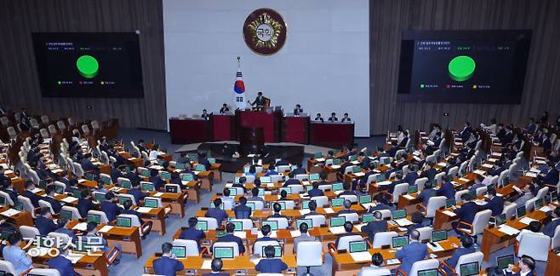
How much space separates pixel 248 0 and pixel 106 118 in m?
11.6

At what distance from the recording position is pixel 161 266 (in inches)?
334

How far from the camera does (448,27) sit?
22.2 metres

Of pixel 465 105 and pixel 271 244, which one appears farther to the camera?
pixel 465 105

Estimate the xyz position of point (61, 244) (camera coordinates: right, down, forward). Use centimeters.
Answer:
(-491, 240, 940)

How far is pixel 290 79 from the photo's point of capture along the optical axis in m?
23.5

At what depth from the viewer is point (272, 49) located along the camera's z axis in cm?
2298

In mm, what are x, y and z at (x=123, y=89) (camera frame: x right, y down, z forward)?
(-9329, -2872, 24938)

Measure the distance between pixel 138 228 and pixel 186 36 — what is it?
1498 centimetres

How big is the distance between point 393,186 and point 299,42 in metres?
11.5

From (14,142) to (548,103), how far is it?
88.5ft

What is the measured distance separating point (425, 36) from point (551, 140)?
7.81 metres

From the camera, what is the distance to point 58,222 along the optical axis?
1037cm

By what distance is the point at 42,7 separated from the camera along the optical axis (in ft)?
81.4

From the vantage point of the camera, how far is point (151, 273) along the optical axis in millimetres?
9086

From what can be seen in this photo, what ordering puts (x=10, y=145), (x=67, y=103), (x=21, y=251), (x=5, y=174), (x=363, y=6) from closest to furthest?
1. (x=21, y=251)
2. (x=5, y=174)
3. (x=10, y=145)
4. (x=363, y=6)
5. (x=67, y=103)

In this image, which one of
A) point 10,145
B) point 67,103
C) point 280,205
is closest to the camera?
point 280,205

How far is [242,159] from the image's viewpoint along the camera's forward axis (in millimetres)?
18625

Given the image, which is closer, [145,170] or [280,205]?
[280,205]

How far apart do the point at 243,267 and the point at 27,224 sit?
683cm

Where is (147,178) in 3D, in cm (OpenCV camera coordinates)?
(-469, 143, 1480)

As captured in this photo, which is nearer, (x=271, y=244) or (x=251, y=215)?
(x=271, y=244)

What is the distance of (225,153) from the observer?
1953 cm
